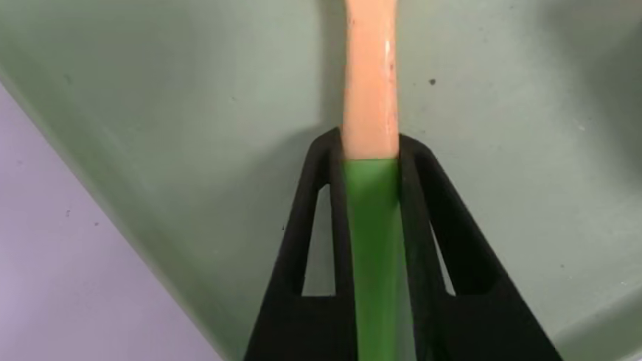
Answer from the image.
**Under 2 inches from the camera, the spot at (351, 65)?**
no

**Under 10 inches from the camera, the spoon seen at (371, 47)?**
yes

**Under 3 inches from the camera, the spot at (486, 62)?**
no

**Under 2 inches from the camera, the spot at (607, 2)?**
no

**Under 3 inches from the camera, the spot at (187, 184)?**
no

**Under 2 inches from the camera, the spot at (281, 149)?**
no

